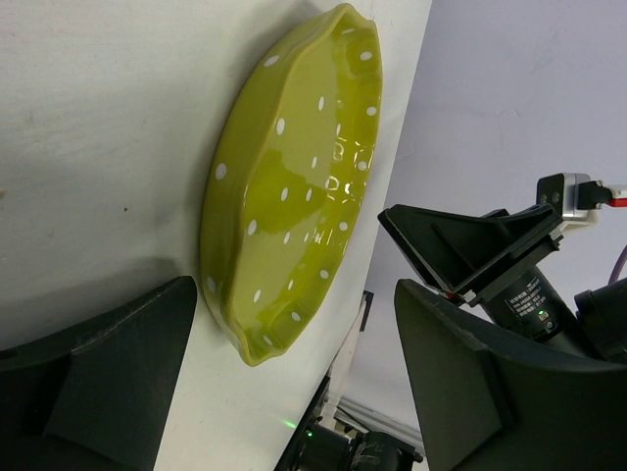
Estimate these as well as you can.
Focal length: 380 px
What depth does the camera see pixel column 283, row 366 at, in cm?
Pixel column 283, row 366 sits about 33.7 centimeters away.
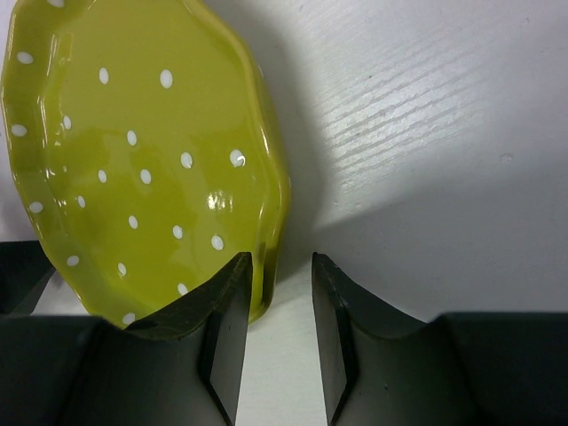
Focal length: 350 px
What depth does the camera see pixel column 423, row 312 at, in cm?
Pixel column 423, row 312 sits about 13.2 centimeters away.
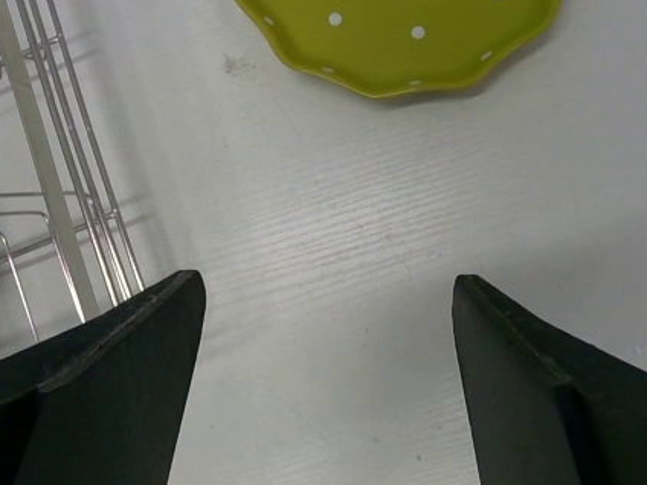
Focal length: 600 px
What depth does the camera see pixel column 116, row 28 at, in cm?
Pixel column 116, row 28 sits about 36.3 centimeters away.
